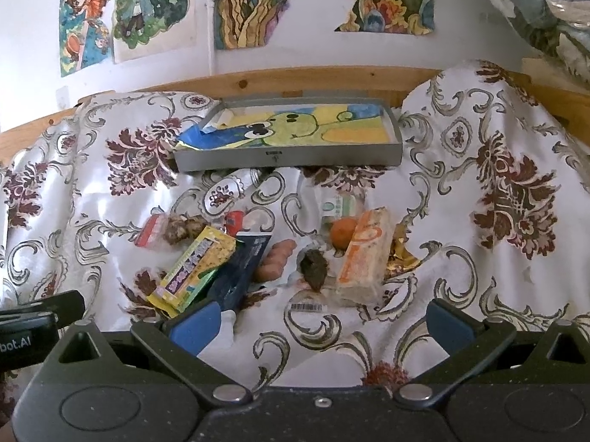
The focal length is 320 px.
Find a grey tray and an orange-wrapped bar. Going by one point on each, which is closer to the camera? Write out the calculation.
Grey tray: at (290, 155), depth ~ 44.2 cm
Orange-wrapped bar: at (365, 257), depth ~ 28.4 cm
Depths: 28.4 < 44.2
Answer: orange-wrapped bar
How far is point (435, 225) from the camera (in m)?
0.364
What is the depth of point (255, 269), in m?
0.317
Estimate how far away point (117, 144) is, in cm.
44.9
